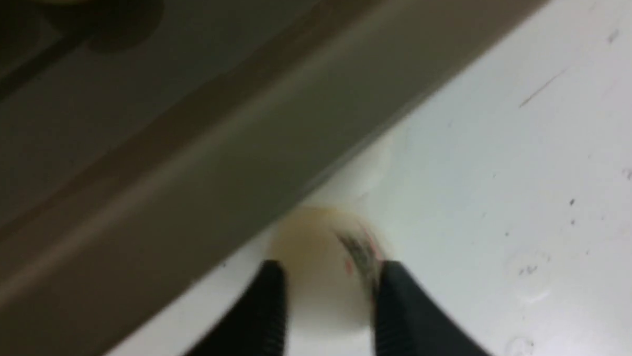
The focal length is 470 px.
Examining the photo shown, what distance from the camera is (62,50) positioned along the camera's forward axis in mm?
139

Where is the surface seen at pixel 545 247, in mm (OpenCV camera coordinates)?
(84, 25, 173)

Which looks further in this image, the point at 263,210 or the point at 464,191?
the point at 464,191

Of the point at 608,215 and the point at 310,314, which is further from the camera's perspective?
the point at 608,215

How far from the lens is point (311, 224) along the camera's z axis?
5.21 inches

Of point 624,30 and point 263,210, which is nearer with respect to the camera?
point 263,210

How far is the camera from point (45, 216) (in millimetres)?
132

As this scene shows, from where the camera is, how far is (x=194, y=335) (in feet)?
0.490

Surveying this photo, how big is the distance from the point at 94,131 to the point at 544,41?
0.510ft

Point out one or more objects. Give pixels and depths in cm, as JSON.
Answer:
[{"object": "white table tennis ball", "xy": [324, 267], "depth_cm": 12.0}]

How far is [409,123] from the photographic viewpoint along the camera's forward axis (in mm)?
162

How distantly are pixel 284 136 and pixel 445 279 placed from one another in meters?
0.116

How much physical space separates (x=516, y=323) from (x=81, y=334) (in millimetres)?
152

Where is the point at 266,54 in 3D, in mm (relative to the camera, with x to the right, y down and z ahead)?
(-15, -39, 149)

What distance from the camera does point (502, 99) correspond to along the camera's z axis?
169 mm

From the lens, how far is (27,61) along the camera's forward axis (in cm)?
13.7

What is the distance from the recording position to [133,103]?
0.143 meters

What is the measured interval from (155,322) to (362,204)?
0.247ft
